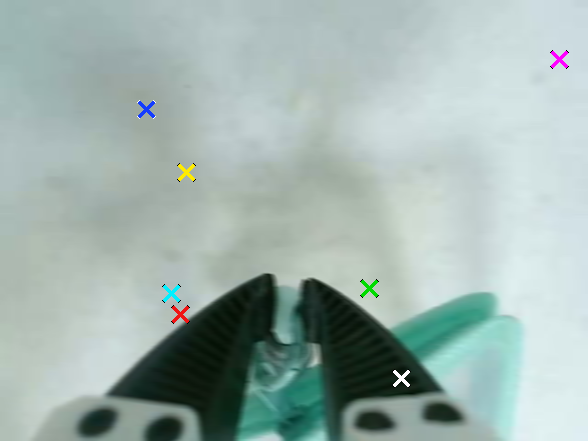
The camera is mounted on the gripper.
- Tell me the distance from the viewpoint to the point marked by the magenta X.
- 20.4cm
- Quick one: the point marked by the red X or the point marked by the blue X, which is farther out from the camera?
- The point marked by the red X
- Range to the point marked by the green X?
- 22.8cm
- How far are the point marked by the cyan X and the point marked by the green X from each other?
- 10.5cm
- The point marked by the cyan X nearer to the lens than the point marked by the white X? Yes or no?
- No
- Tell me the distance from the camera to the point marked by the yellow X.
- 19.1cm
